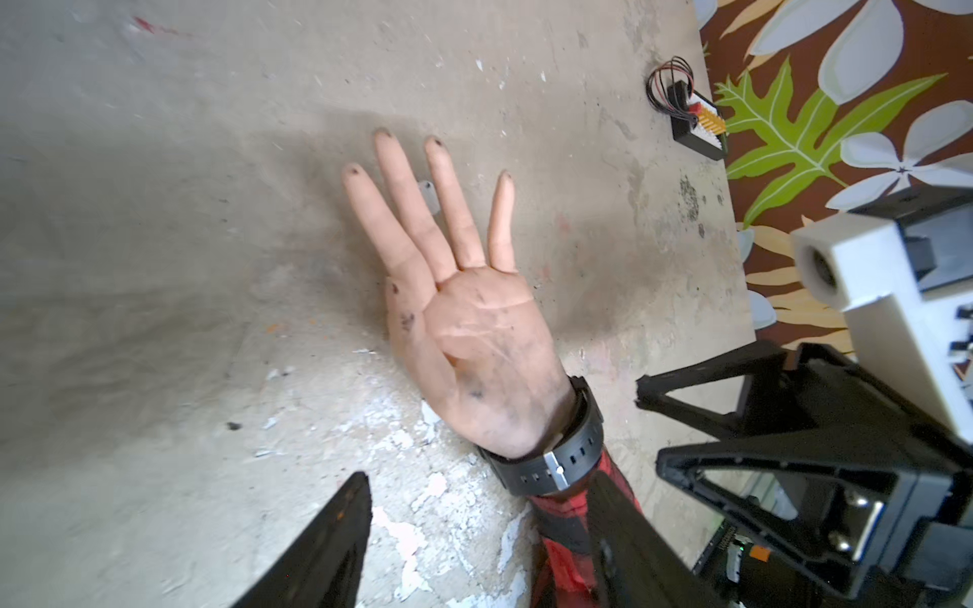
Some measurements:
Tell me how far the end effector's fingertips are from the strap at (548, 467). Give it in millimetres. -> 91
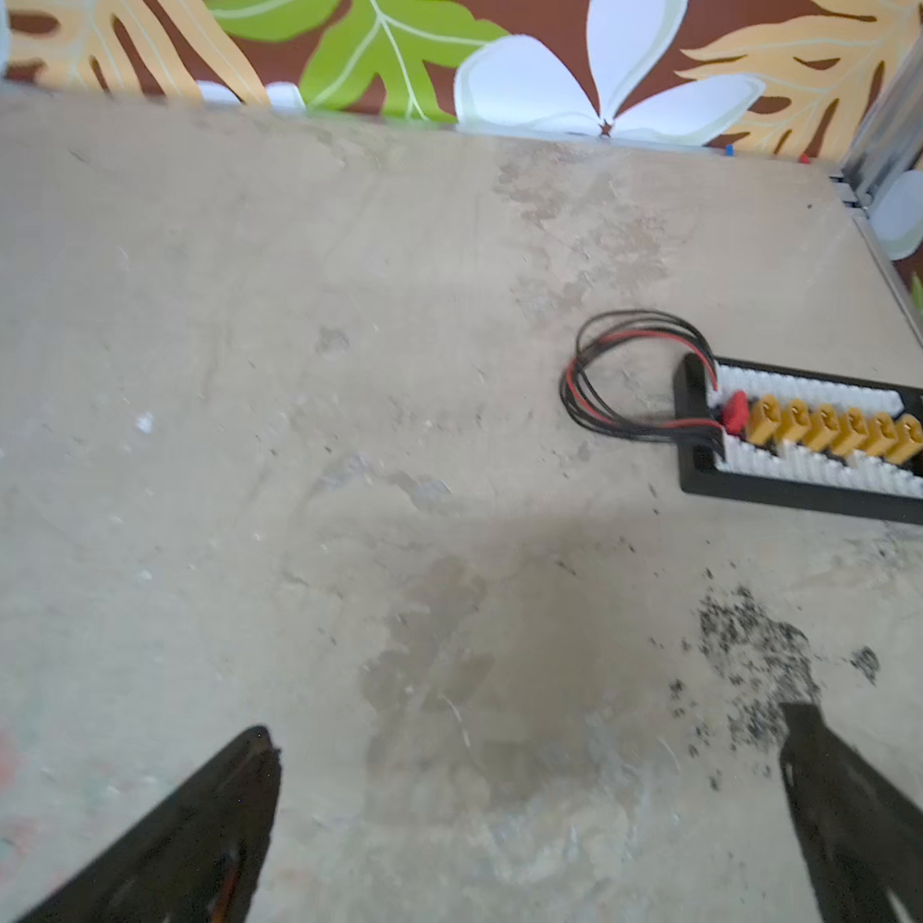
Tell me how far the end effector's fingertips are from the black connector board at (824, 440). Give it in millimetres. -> 211
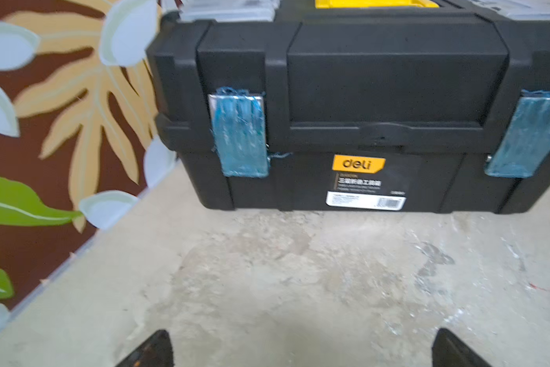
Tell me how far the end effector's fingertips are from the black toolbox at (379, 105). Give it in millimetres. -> 187
